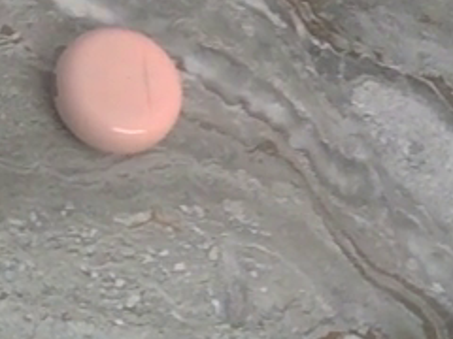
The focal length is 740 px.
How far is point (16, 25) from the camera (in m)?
0.286
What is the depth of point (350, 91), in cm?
35.0
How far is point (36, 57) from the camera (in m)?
0.285
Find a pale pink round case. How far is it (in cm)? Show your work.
Location: (117, 89)
Edges: (55, 90), (182, 90)
Size in the image = 182 - 55 = 127 px
Physical size ≈ 4.8 cm
Distance from the camera = focal length × physical size / size in the image = 740 × 4.8 / 127 = 28.0 cm
